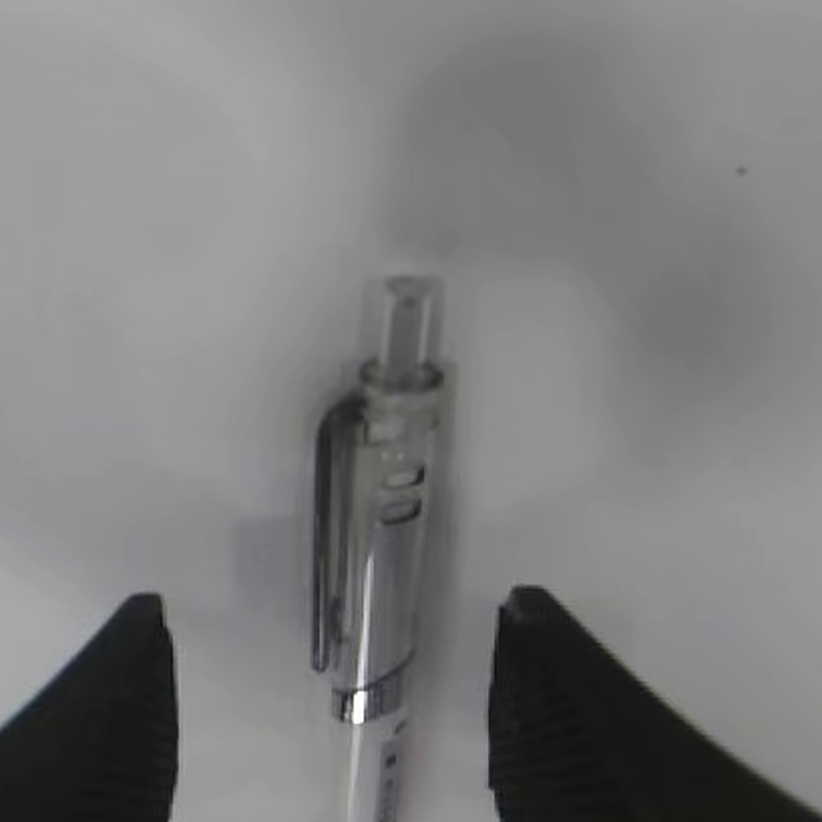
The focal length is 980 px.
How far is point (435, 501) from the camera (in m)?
0.140
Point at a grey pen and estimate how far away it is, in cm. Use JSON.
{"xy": [372, 569], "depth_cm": 13.5}
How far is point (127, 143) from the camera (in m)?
0.124
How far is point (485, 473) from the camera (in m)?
0.138
